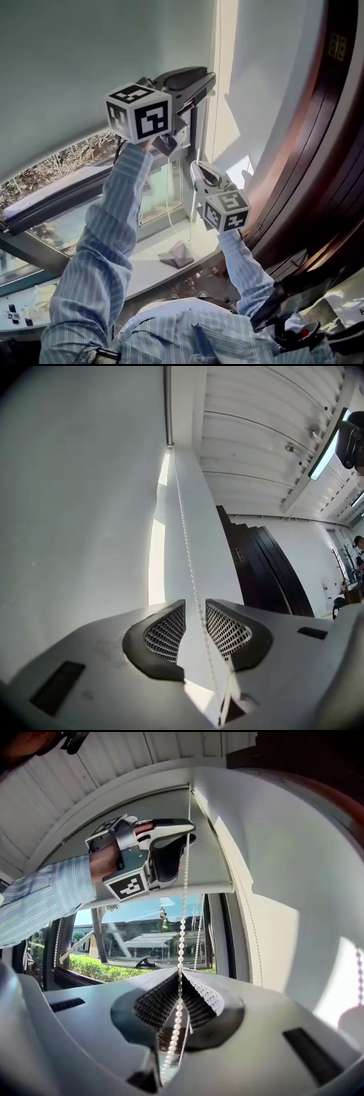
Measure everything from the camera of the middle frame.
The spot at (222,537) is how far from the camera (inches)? 11.3
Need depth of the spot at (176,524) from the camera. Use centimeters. 31.2
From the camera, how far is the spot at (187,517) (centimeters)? 32.5
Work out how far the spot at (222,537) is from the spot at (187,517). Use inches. 4.7
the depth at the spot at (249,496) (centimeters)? 153.1
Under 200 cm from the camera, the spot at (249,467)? yes
